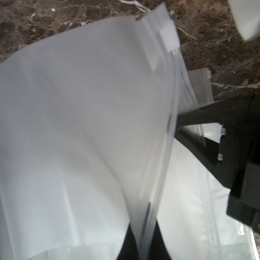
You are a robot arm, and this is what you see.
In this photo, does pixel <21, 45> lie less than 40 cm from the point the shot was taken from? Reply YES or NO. YES
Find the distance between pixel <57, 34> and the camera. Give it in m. 0.264
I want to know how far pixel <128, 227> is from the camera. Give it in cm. 7.5
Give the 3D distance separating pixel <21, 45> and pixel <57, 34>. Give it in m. 0.066
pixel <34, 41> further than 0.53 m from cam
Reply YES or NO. NO
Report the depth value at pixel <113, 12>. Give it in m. 0.258
